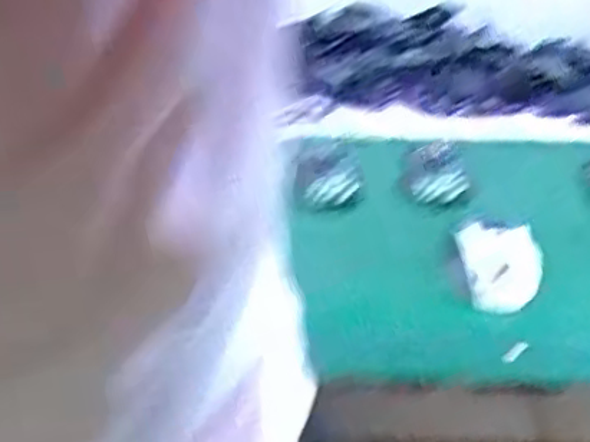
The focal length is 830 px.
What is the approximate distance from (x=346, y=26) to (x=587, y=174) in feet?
1.351

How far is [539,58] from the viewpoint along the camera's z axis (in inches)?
43.14

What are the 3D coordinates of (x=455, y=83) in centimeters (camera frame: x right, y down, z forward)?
(20.3, -17.3, 105.2)

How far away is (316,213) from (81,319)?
0.515 m

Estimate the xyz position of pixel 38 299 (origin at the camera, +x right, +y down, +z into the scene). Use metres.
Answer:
(-0.078, 0.024, 0.247)

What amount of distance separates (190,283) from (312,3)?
2.666ft

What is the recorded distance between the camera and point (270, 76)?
3.333ft

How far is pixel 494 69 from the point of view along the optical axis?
3.564 feet

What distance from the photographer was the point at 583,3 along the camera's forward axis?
1487 mm

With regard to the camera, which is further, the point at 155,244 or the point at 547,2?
the point at 547,2

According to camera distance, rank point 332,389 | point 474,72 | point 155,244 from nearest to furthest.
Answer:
point 155,244, point 332,389, point 474,72

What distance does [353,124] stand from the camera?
0.993 metres

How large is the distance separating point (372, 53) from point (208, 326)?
87.5 cm

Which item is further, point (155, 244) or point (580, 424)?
point (580, 424)

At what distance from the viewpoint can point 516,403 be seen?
1.820 feet

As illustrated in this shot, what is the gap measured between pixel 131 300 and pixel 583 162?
705 millimetres

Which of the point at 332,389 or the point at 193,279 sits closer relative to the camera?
the point at 193,279

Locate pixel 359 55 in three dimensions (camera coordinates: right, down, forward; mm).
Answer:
(88, -226, 1127)

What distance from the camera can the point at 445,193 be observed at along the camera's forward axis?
79.5 cm

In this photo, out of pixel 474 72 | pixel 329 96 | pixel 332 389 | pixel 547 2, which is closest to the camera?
pixel 332 389

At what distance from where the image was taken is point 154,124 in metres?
0.221

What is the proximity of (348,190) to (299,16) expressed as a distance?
1.039 ft

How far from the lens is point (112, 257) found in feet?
0.785
